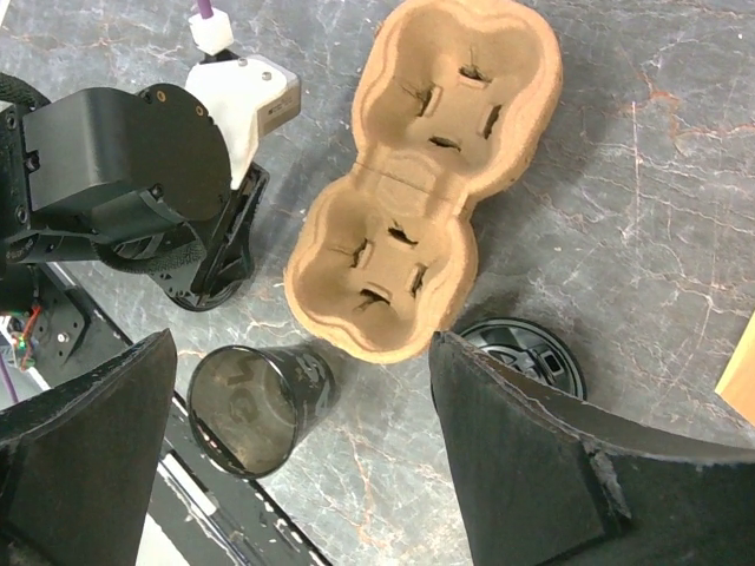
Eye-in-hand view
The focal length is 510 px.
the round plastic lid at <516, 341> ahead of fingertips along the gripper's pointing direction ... 9.6 centimeters
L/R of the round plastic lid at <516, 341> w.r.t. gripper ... right
